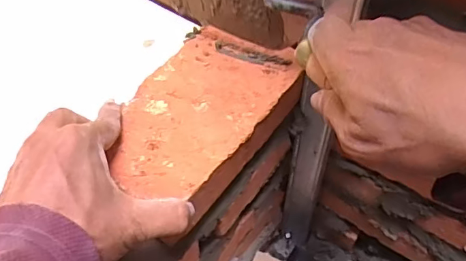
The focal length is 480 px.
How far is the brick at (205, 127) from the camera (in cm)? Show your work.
Opposite edges: (259, 45), (133, 195)
Actual size: about 15.6 cm
Apparent size = sqrt((259 - 133)^2 + (195 - 45)^2) = 196 px
Distance = focal length * actual size / apparent size = 480 * 15.6 / 196 = 38.2 cm
